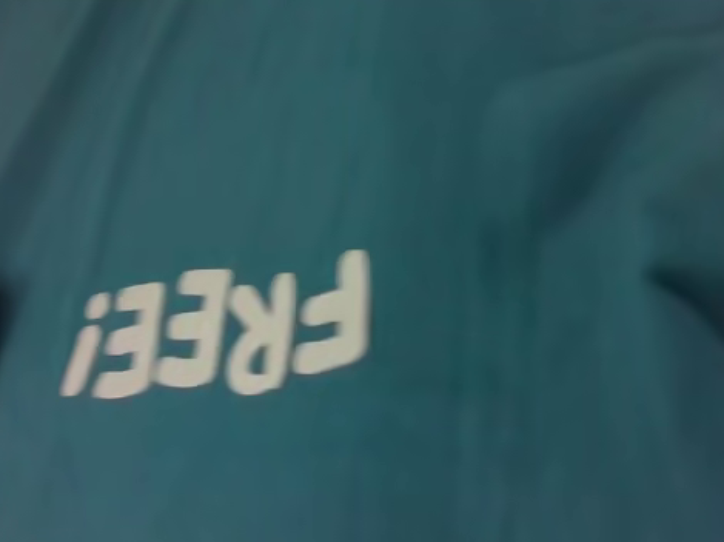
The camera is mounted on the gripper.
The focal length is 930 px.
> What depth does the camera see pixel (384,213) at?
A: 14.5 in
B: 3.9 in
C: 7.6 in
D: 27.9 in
A
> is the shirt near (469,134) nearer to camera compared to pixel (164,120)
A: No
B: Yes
B
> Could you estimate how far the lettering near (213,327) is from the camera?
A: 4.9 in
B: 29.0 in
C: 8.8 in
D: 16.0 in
D
